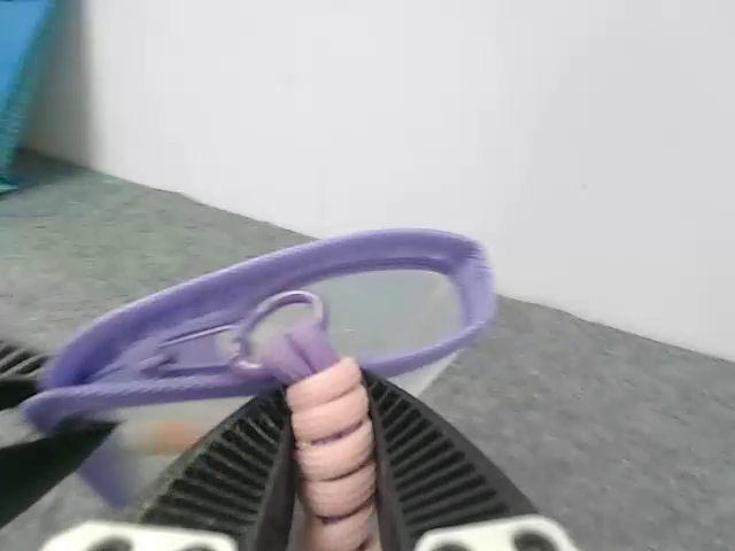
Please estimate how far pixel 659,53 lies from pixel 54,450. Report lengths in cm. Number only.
46.3

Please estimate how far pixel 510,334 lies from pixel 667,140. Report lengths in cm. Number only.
21.0

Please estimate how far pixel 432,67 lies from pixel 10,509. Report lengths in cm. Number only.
42.9

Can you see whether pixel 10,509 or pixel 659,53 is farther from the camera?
pixel 659,53

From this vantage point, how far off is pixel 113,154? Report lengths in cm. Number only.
57.9

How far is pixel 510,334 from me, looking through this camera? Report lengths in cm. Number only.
47.9

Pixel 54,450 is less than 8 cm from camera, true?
No

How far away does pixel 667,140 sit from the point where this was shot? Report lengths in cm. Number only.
43.2

